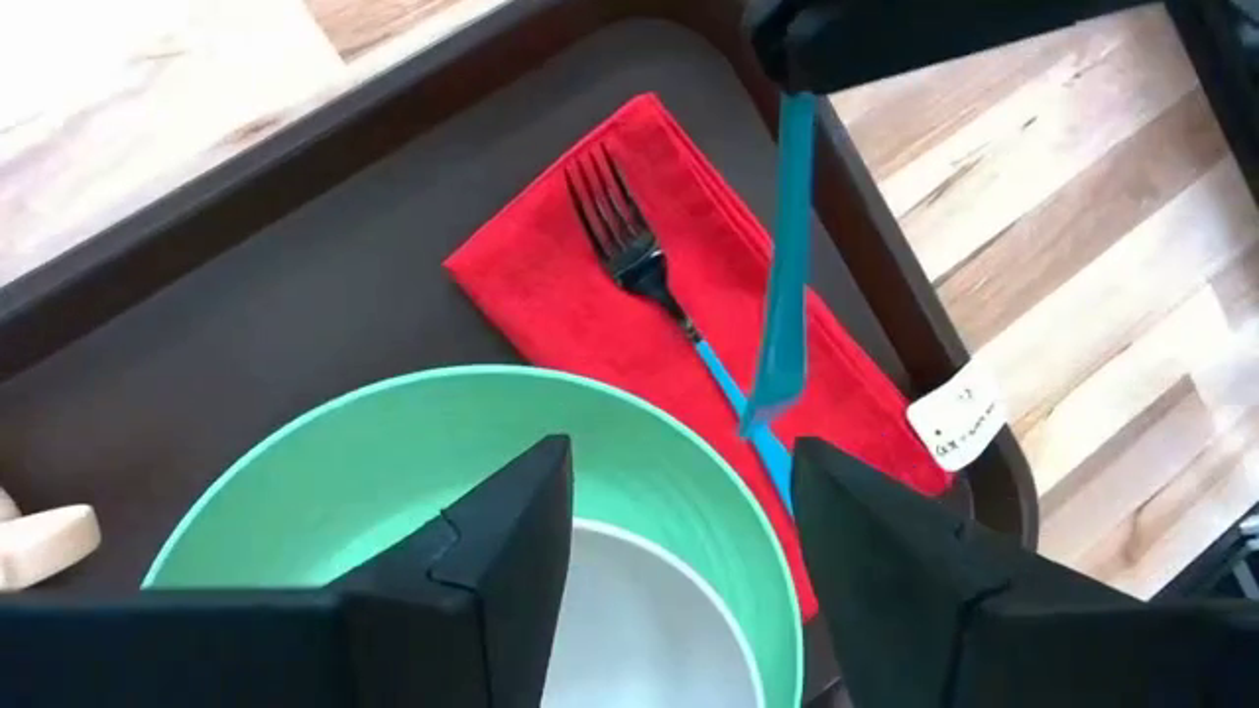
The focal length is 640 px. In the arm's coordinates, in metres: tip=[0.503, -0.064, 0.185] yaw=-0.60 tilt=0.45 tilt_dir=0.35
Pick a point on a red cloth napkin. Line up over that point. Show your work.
Red cloth napkin: pixel (571, 276)
Where the gripper would land: (563, 413)
Offset right in the image ≈ 0.007 m
Offset up in the image ≈ 0.056 m
Image right, in the arm's axes = (cos(yaw), sin(yaw)) = (cos(-0.60), sin(-0.60)) = (0.825, -0.565)
Image up, in the arm's axes = (-sin(yaw), cos(yaw)) = (0.565, 0.825)
Move = offset right × image right + offset up × image up = 0.007 × (0.825, -0.565) + 0.056 × (0.565, 0.825) = (0.037, 0.042) m
New position = tip + move = (0.503, -0.064) + (0.037, 0.042) = (0.540, -0.022) m
Length of the move = √(0.037² + 0.042²) = 0.056 m
Lined up before the move (within 0.02 m)? 0.056 ≥ 0.02, so no
